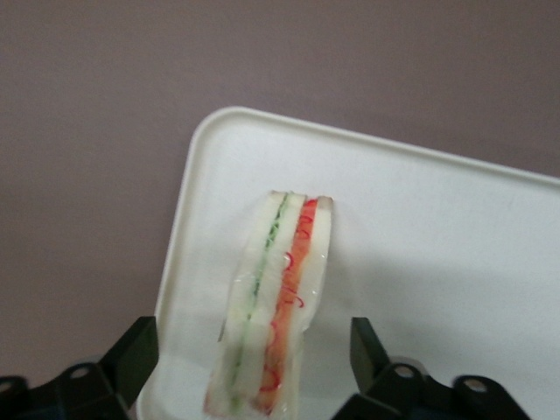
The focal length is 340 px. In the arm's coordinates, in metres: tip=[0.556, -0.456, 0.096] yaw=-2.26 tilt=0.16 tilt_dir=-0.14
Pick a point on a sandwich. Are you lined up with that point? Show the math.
Sandwich: at (276, 303)
Going straight down, the gripper lands at: (261, 313)
Error right in the picture: about 0.007 m
Error up in the picture: about 0.004 m
Picture right, in the arm's axes = (cos(yaw), sin(yaw)) = (cos(-2.26), sin(-2.26)) = (-0.636, -0.772)
Picture up, in the arm's axes = (-sin(yaw), cos(yaw)) = (0.772, -0.636)
Move = error right * picture right + error up * picture up = 0.007 * (-0.636, -0.772) + 0.004 * (0.772, -0.636) = (-0.001, -0.008) m
New position = tip + move = (0.556, -0.456) + (-0.001, -0.008) = (0.555, -0.464) m
Length of the move = sqrt((-0.001)^2 + (-0.008)^2) = 0.008 m
Lined up (within 0.02 m)? 0.008 < 0.02, so yes
